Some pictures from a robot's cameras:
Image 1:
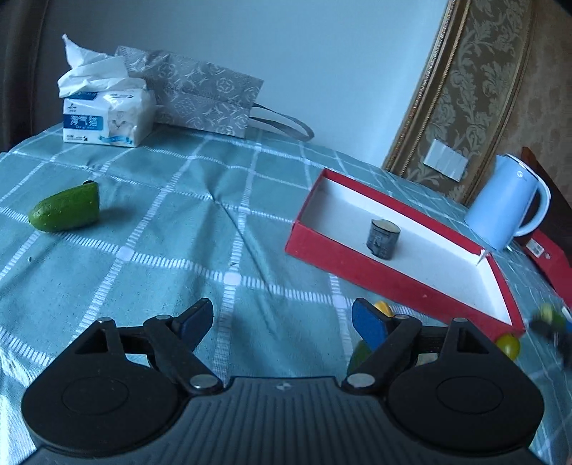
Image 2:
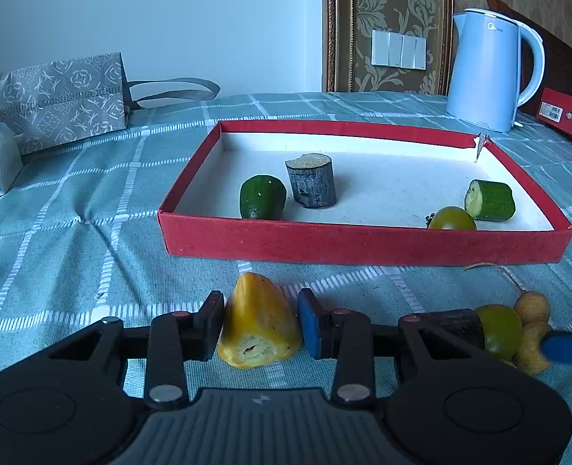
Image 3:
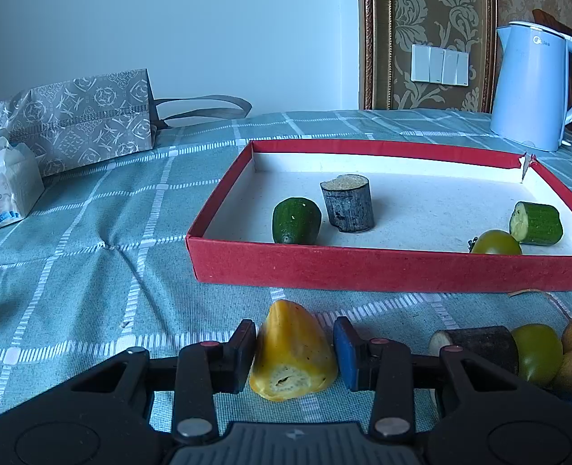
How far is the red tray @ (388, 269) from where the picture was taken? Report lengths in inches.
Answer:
Approx. 7.1 inches.
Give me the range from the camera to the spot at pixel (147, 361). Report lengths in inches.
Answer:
Approx. 3.5 inches.
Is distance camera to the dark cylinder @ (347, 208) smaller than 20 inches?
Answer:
Yes.
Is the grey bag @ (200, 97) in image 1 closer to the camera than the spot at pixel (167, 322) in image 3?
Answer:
No.
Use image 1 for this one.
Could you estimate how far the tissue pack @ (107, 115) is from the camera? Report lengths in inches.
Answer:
Approx. 11.0 inches.
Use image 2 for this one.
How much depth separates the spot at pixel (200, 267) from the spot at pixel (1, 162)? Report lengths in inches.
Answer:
Approx. 2.5 inches.
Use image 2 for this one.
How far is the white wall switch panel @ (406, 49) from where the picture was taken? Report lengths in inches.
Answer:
Approx. 26.8 inches.
